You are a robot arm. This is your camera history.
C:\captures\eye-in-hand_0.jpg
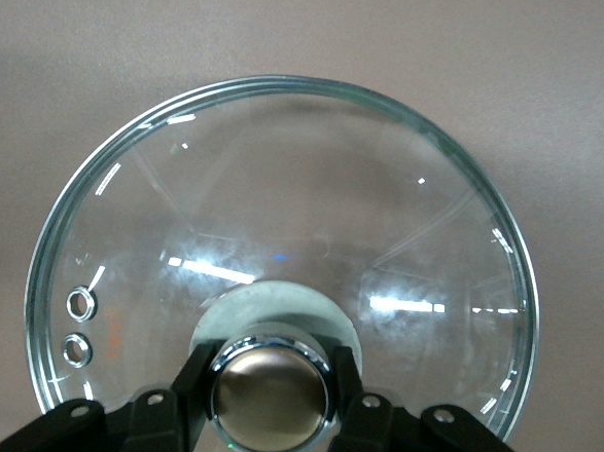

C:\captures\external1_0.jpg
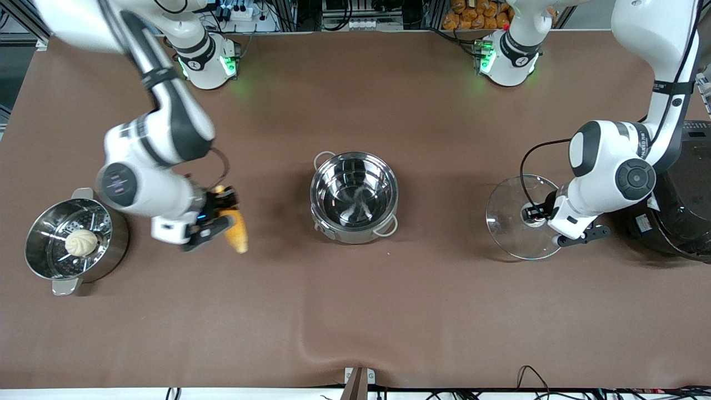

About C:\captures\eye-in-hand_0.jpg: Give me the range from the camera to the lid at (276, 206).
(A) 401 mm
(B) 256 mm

(B)

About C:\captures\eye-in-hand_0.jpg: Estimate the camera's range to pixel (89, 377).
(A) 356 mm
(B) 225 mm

(B)

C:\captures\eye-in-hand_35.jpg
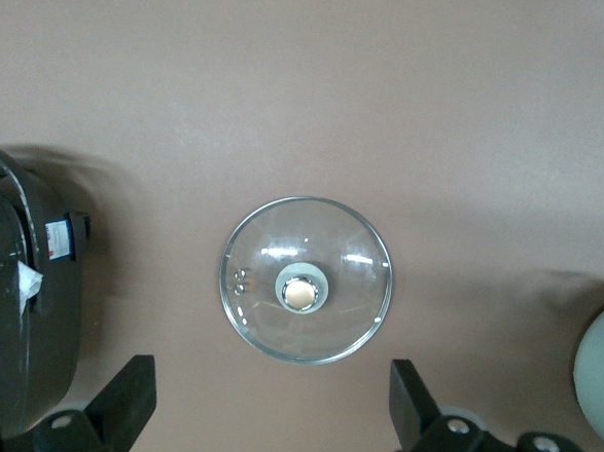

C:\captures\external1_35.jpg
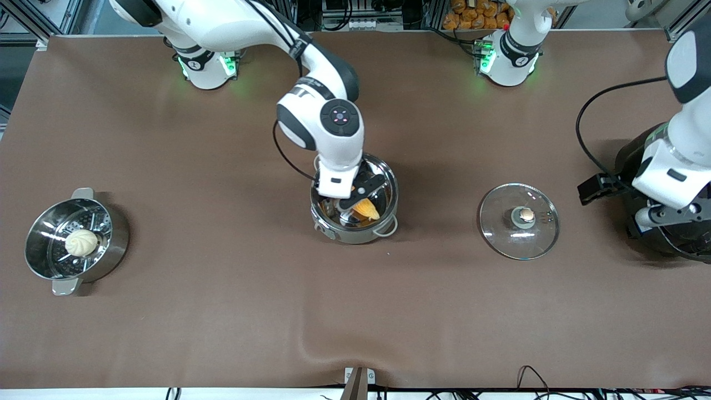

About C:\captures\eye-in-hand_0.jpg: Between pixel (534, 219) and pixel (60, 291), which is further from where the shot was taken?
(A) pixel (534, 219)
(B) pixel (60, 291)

(A)

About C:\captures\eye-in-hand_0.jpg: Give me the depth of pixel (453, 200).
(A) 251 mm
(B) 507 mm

(A)

